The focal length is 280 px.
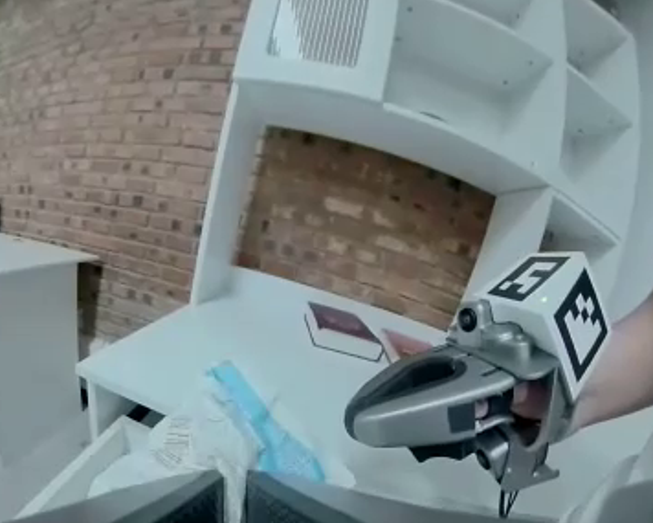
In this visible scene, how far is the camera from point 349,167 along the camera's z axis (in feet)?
2.89

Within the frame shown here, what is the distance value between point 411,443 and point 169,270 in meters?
0.96

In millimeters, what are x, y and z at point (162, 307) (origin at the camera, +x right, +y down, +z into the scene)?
(-600, 149, 897)

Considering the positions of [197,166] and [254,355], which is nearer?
[254,355]

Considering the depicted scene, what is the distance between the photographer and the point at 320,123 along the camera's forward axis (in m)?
0.74

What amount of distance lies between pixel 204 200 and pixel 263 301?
398 mm

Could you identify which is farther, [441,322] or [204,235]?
[441,322]

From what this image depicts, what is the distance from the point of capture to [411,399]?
0.16 m

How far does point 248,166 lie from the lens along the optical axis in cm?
76.0

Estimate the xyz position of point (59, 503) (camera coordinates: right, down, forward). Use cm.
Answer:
(-30.4, 28.0, 14.2)

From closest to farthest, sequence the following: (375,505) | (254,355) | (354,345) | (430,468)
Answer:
(375,505) → (430,468) → (254,355) → (354,345)

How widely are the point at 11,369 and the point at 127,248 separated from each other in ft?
1.98

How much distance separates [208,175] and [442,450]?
0.94 meters

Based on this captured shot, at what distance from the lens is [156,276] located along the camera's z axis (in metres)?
0.89

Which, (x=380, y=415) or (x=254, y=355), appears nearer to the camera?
(x=380, y=415)

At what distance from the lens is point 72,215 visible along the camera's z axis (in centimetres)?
84.6

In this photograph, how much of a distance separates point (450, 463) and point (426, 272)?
64.3cm

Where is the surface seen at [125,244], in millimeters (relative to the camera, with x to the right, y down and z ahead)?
(-726, -100, 871)

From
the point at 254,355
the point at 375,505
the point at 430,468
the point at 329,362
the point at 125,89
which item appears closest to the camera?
the point at 375,505

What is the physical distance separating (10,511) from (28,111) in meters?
1.69

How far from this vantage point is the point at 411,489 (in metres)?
0.26

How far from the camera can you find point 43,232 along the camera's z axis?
2.763ft

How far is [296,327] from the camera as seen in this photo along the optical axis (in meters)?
0.66
